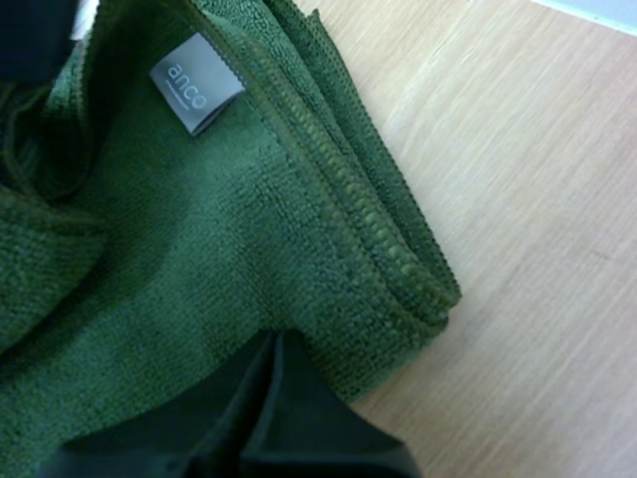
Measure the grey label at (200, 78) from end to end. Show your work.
Actual size ≈ 2.5 cm
Edge pixels: (169, 105), (223, 60)
Size in the image = sqrt((223 - 169)^2 + (105 - 60)^2) = 70 px
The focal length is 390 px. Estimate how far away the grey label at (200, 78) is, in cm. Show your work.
Depth = focal length * actual size / size in the image = 390 * 2.5 / 70 = 13.9 cm
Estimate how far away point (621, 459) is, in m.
0.10
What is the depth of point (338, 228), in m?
0.10
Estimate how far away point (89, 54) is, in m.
0.13
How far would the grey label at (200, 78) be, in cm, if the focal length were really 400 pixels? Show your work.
Depth = focal length * actual size / size in the image = 400 * 2.5 / 70 = 14.3 cm
